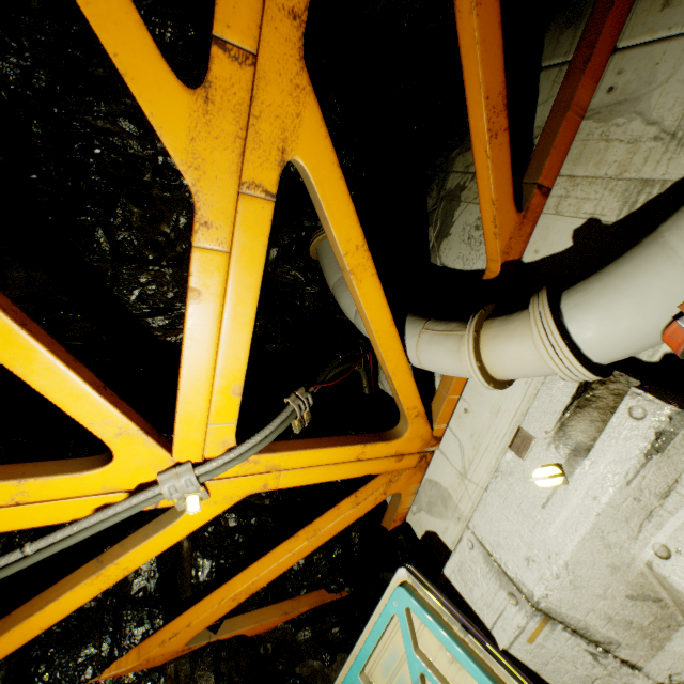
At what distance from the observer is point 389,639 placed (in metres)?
2.70

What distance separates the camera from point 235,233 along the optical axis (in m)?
1.90

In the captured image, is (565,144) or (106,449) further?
(106,449)

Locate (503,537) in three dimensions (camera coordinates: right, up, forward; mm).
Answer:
(1167, -1406, 2465)

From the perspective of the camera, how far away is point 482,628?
2.58m

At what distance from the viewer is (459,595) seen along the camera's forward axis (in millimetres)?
2781

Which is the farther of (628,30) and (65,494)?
(628,30)

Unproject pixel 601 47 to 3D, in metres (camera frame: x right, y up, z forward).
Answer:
(1.79, 2.03, 2.36)

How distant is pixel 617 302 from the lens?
5.57 feet

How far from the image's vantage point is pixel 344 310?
3.58 metres

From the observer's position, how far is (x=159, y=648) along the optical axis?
3172 mm

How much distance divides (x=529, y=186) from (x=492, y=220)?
0.42 metres

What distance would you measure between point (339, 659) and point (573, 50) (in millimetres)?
6166

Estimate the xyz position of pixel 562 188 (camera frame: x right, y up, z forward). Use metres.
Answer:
(1.71, 1.19, 2.66)

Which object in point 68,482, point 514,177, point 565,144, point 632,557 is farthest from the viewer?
point 514,177

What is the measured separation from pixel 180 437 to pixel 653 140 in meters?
3.63

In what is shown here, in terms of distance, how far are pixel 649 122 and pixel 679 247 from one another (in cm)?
130

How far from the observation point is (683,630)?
1.90 meters

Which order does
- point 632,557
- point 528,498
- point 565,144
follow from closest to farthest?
point 632,557 → point 528,498 → point 565,144

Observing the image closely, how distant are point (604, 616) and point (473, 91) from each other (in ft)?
11.0

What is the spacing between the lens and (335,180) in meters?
2.00

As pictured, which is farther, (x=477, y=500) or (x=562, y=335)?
(x=477, y=500)

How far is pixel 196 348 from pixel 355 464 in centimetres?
186
